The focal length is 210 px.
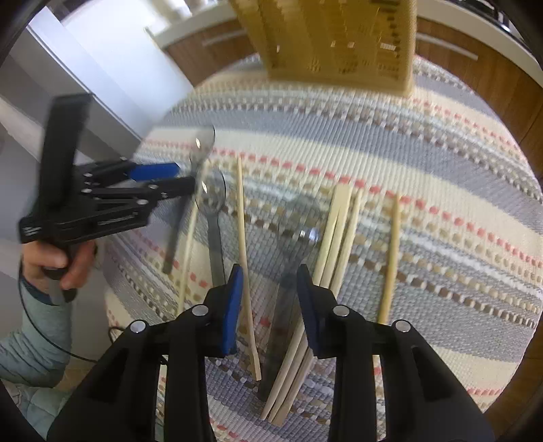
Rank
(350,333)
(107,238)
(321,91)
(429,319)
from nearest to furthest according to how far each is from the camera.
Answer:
(350,333) → (429,319) → (321,91) → (107,238)

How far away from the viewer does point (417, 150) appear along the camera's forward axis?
5.58 inches

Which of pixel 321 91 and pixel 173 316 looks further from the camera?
pixel 321 91

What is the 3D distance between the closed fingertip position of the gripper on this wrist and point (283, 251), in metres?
0.03

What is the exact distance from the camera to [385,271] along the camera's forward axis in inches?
4.99

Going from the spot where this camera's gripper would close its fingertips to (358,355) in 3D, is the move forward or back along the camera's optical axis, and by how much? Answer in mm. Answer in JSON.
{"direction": "back", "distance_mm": 76}

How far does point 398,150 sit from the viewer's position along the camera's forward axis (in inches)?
5.86

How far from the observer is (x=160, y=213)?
0.714 feet

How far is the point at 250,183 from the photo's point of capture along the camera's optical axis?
0.19 metres

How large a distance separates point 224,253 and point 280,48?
222 millimetres

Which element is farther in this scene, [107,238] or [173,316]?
[107,238]

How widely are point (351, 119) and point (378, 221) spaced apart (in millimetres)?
104

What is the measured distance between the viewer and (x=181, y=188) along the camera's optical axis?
0.589 feet

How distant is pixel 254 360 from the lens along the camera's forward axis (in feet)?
0.44

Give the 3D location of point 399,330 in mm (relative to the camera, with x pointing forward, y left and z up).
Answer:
(61, -49, -42)

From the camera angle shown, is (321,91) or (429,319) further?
(321,91)

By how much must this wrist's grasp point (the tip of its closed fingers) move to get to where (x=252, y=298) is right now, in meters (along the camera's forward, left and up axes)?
(0.023, 0.015, -0.022)

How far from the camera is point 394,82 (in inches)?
5.88

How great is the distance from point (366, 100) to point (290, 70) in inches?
3.82

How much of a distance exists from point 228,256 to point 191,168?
0.12 m

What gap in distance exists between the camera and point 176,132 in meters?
0.26

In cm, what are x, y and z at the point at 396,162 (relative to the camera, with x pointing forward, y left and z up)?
(14.6, -10.4, 5.0)

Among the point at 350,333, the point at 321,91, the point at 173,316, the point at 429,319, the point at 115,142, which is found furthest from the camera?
the point at 115,142

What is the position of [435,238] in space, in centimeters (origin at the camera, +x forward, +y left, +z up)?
(11.9, -12.2, -1.2)

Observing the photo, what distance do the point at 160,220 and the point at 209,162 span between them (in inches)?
3.38

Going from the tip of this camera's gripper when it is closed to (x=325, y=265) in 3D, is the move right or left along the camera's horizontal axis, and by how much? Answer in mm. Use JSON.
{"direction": "right", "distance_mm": 37}

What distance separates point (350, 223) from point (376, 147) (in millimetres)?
74
